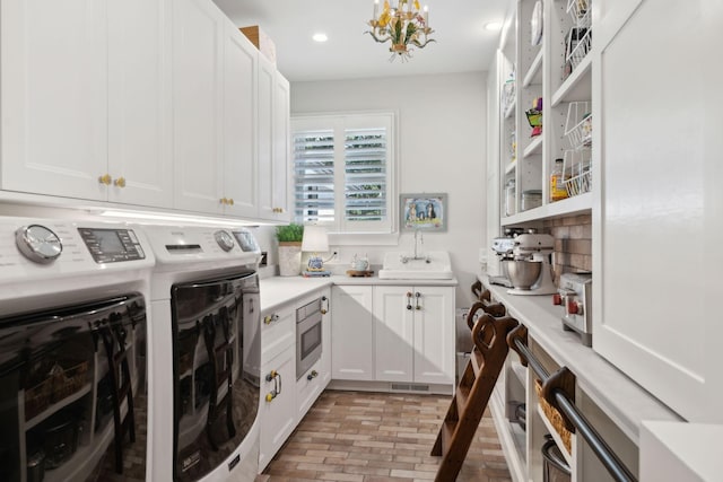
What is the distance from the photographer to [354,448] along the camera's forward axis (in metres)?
2.67

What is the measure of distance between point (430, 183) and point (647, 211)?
134 inches

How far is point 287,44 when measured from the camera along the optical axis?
11.7 ft

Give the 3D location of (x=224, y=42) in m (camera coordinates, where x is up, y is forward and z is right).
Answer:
(1.06, 2.41, -0.73)

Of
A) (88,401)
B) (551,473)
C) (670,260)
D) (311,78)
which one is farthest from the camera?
(311,78)

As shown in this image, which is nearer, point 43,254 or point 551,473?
point 43,254

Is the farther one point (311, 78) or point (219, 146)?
point (311, 78)

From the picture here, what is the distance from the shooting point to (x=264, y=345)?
7.23 feet

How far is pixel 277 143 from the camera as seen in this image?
3234 millimetres

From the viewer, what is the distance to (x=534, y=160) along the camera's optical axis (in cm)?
264

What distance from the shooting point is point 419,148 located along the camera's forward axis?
425 centimetres

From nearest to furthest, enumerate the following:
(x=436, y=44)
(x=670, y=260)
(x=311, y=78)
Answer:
1. (x=670, y=260)
2. (x=436, y=44)
3. (x=311, y=78)

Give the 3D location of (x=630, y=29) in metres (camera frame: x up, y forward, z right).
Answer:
(0.45, 0.97, 0.58)

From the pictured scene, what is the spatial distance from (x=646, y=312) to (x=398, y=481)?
1819 mm

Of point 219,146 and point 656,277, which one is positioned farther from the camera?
point 219,146

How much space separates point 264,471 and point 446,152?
303 centimetres

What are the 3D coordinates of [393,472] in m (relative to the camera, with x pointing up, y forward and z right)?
(-1.22, 2.39, 0.17)

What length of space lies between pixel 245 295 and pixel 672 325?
1.31 m

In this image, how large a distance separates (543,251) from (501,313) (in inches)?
17.1

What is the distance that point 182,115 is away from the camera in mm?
2020

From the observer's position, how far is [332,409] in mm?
3297

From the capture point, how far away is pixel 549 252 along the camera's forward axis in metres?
2.44

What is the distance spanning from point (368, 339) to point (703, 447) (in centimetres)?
321
